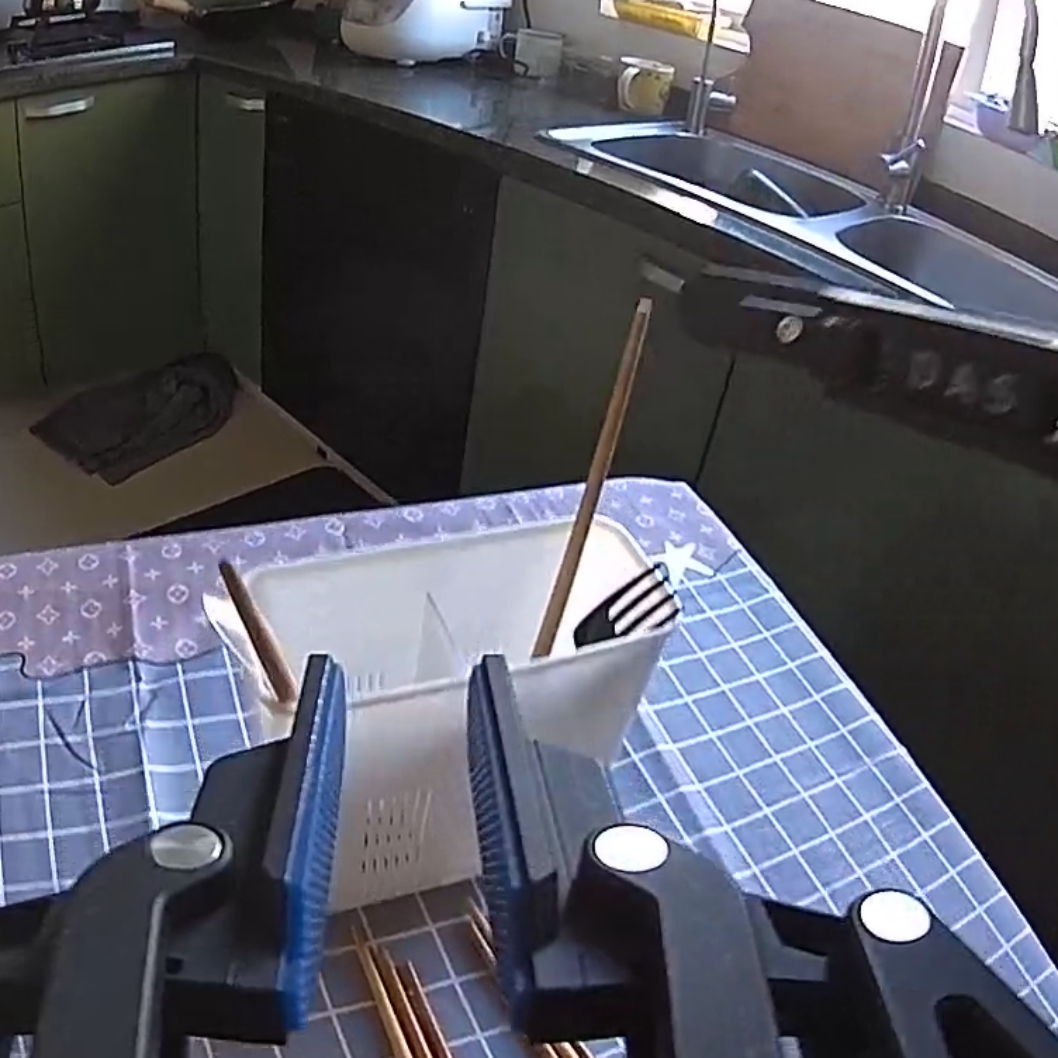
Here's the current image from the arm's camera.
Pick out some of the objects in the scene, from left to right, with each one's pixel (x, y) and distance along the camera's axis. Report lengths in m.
- white plastic basket: [407, 625]; 0.313 m
- stainless steel sink: [742, 173]; 1.121 m

